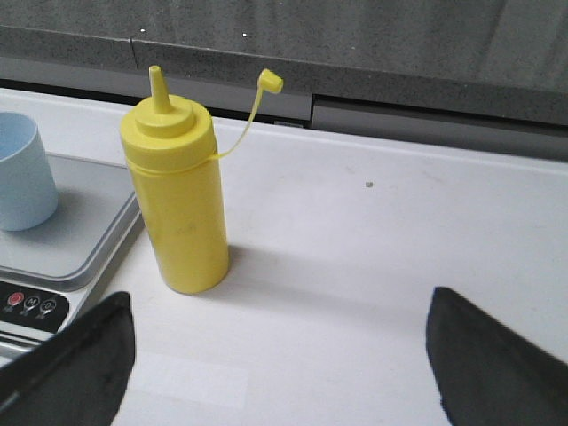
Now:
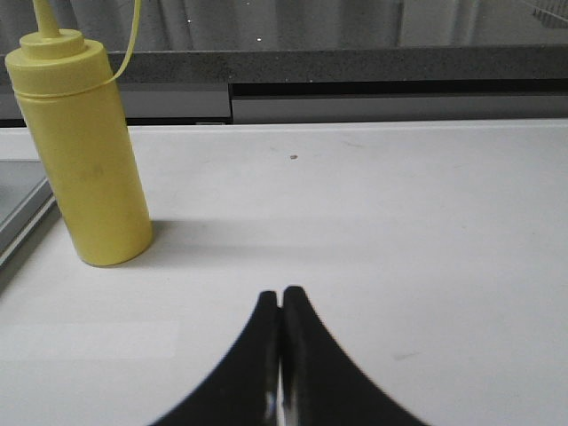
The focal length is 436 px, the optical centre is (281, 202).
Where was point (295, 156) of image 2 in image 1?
[371, 184]
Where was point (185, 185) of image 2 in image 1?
[261, 205]
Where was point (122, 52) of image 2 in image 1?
[213, 50]
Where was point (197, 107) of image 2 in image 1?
[278, 108]
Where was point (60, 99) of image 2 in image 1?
[168, 175]
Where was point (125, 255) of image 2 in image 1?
[204, 285]
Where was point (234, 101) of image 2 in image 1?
[316, 107]
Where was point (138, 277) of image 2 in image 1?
[214, 312]
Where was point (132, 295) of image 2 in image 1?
[208, 333]
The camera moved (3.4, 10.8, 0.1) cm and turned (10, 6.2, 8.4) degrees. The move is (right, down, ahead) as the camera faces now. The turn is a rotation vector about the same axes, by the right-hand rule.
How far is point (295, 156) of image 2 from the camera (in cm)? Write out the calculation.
Match in image 1: (371, 184)
Lens distortion: small
Without the rotation = (371, 184) rotated by (-10, -6.2, -8.4) degrees = (325, 250)
Disparity in y = 250 − 156 = 94 px
Pixels from centre = 250 − 202 = 48 px
Depth = (focal length × move down − pixels from centre × move ahead) ÷ disparity = (436 × 10.8 − 48 × 0.1) ÷ 94 = (4708.8 − 4.8) ÷ 94 = 4704 ÷ 94 = 50.0 cm
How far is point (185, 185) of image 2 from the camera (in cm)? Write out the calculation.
Match in image 1: (261, 205)
Lens distortion: small
Without the rotation = (261, 205) rotated by (-10, -6.2, -8.4) degrees = (219, 289)
Disparity in y = 289 − 185 = 104 px
Pixels from centre = 289 − 202 = 87 px
Depth = (focal length × move down − pixels from centre × move ahead) ÷ disparity = (436 × 10.8 − 87 × 0.1) ÷ 104 = (4708.8 − 8.7) ÷ 104 = 4700.1 ÷ 104 = 45.2 cm
